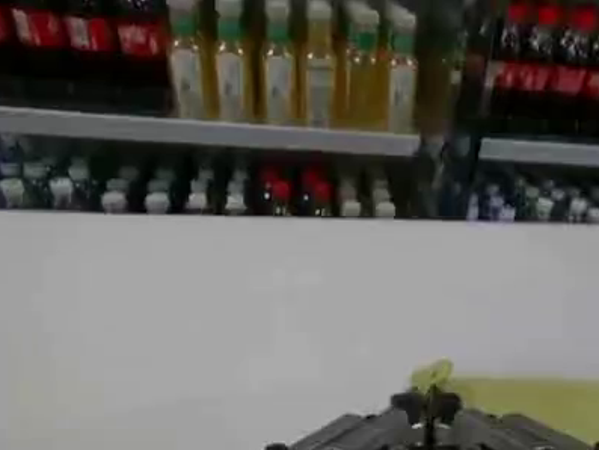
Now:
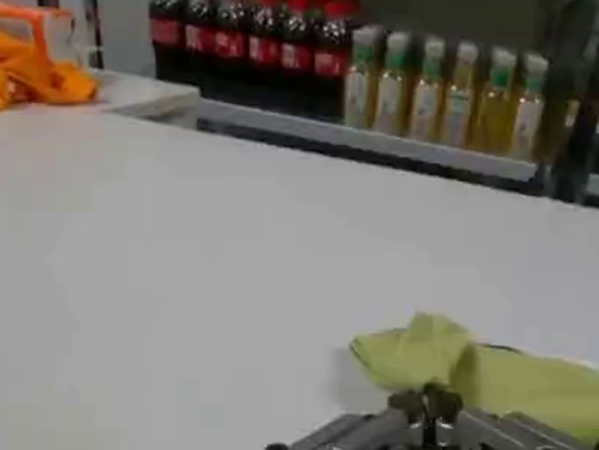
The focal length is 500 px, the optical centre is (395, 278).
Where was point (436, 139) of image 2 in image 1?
[300, 121]
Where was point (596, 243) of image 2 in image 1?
[567, 293]
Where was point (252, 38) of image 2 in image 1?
[17, 13]
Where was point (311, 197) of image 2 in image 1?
[175, 326]
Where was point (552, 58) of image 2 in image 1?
[415, 7]
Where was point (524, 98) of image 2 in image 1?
[395, 61]
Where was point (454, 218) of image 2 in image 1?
[391, 302]
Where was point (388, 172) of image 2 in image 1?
[273, 227]
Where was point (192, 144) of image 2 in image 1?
out of view
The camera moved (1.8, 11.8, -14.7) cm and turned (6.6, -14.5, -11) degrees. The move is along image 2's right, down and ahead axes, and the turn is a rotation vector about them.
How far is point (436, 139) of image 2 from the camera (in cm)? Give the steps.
Same point in image 1: (300, 121)
Lens distortion: small
With the camera's turn undone = (300, 121) rotated by (-6.6, 14.5, 11) degrees = (453, 181)
Shift in y = 181 − 139 = 42 px
Pixels from centre = 181 − 278 = -97 px
Depth = (focal length × move down − pixels from centre × move ahead) ÷ shift = (500 × 11.8 − (-97) × (-14.7)) ÷ 42 = (5900 − 1425.9) ÷ 42 = 4474.1 ÷ 42 = 106.5 cm
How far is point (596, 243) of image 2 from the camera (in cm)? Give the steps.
Same point in image 1: (567, 293)
Lens distortion: small
With the camera's turn undone = (567, 293) rotated by (-6.6, 14.5, 11) degrees = (716, 408)
Shift in y = 408 − 243 = 165 px
Pixels from centre = 408 − 278 = 130 px
Depth = (focal length × move down − pixels from centre × move ahead) ÷ shift = (500 × 11.8 − 130 × (-14.7)) ÷ 165 = (5900 − (-1911)) ÷ 165 = 7811 ÷ 165 = 47.3 cm
